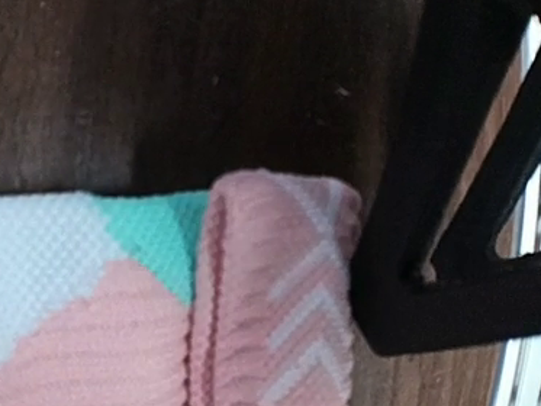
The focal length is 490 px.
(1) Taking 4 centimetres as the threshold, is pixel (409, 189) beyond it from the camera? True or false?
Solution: true
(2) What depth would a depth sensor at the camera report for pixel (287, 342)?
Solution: approx. 7.3 centimetres
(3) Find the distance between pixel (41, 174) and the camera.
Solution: approx. 7.2 centimetres
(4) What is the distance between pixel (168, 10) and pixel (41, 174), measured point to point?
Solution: approx. 3.6 centimetres
